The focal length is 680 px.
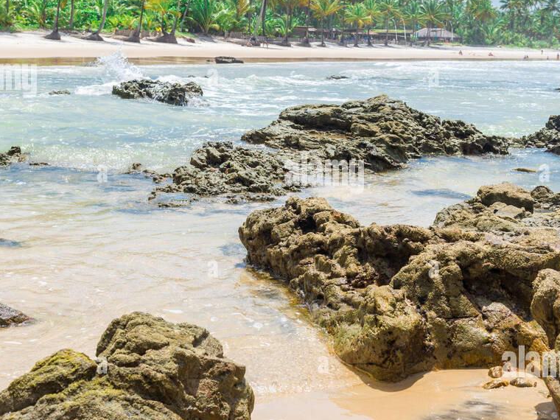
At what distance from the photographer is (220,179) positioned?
11.7 m

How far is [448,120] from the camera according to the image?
17.2m

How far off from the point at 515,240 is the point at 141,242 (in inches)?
173

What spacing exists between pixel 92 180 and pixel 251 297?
6.59 metres

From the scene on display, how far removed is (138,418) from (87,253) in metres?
4.65

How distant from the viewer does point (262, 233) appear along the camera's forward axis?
7572 millimetres

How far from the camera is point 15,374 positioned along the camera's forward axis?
15.8 ft

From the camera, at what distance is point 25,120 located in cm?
1788

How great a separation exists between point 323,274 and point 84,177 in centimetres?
743

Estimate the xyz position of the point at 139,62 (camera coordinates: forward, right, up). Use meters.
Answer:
(42.57, -8.61, 9.11)

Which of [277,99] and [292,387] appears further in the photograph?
[277,99]

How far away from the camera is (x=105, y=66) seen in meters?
32.0

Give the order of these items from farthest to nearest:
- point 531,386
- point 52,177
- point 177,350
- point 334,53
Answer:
point 334,53 > point 52,177 > point 531,386 > point 177,350

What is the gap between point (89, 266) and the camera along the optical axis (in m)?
7.35

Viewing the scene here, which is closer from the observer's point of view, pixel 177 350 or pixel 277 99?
pixel 177 350

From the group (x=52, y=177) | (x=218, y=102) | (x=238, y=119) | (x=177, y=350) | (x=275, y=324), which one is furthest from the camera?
(x=218, y=102)

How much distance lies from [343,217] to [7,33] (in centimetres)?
4612

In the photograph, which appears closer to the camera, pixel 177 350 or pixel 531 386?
pixel 177 350

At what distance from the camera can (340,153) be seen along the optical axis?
557 inches

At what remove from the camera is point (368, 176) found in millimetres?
13513

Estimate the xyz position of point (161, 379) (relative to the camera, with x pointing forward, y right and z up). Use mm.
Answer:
(3619, -617, -891)

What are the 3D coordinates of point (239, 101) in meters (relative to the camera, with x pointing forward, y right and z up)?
(25.01, -1.48, 3.97)

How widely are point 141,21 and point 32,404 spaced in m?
55.8
